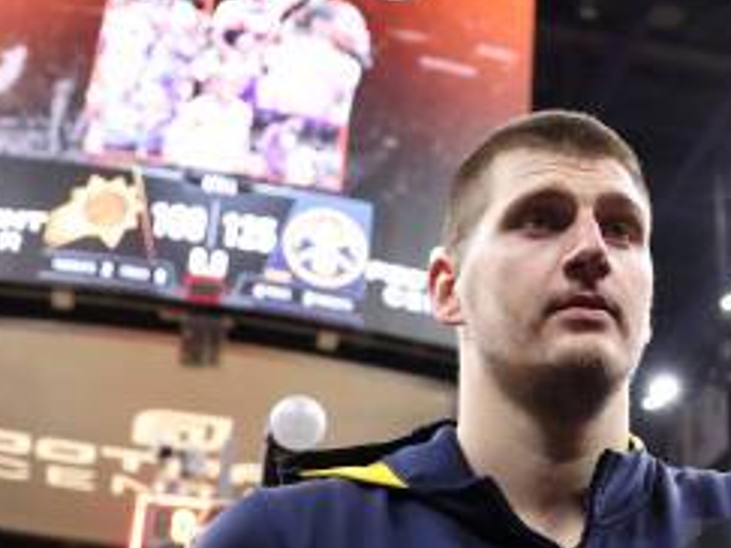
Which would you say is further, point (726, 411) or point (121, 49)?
point (726, 411)

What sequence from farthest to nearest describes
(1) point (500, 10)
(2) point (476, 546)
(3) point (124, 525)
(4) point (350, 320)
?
(3) point (124, 525)
(1) point (500, 10)
(4) point (350, 320)
(2) point (476, 546)

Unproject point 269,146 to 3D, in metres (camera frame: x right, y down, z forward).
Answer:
(-0.56, -0.76, 8.16)

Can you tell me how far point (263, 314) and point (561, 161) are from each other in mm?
5548

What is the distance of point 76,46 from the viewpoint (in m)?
8.41

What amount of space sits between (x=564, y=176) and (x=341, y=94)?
659cm

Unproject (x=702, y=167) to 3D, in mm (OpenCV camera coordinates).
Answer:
(3413, -1089, 13276)

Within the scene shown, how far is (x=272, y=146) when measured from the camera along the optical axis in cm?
817

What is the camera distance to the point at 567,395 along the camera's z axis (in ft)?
6.10

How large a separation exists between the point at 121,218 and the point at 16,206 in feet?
1.86

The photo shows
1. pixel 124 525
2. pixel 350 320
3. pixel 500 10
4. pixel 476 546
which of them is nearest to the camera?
pixel 476 546

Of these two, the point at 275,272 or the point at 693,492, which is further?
the point at 275,272

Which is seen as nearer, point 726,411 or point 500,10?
point 500,10

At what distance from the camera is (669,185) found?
13567mm

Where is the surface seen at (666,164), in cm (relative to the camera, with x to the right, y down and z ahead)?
(314, -115, 1373)

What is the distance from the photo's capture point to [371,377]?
8.38 m

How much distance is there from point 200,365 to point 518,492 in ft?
21.3

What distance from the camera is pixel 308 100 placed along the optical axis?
8.44m

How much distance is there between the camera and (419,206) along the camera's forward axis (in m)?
8.18

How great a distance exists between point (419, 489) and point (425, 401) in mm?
6920

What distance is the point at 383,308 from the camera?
25.2 ft

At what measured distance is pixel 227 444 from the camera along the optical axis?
875 cm

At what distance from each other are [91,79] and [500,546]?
6.93 m
